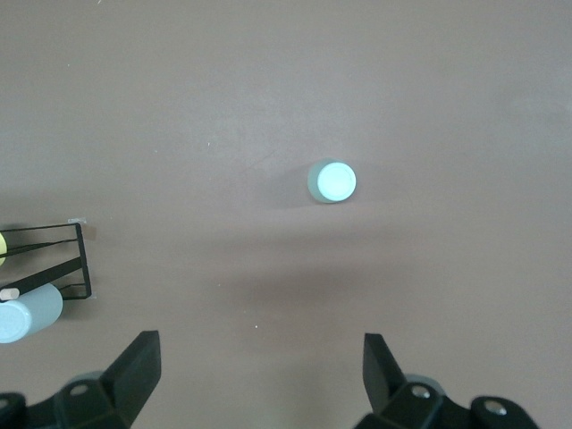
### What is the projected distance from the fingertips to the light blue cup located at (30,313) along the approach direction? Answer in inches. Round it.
11 inches

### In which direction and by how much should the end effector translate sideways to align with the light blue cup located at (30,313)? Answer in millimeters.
Left: 324 millimeters

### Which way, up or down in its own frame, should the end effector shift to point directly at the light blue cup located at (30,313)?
Down

